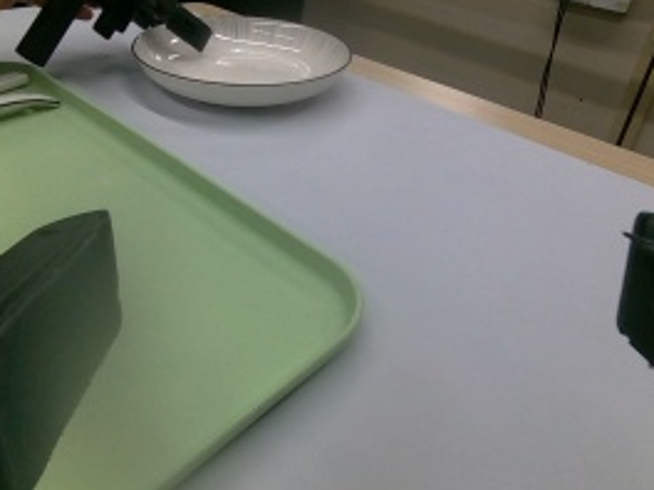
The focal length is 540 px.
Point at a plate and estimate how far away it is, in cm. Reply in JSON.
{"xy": [271, 63], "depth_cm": 49.6}
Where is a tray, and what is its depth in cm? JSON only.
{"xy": [241, 303], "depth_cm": 23.7}
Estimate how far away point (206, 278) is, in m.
0.248
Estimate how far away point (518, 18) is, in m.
1.491
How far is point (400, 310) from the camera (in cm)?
24.7
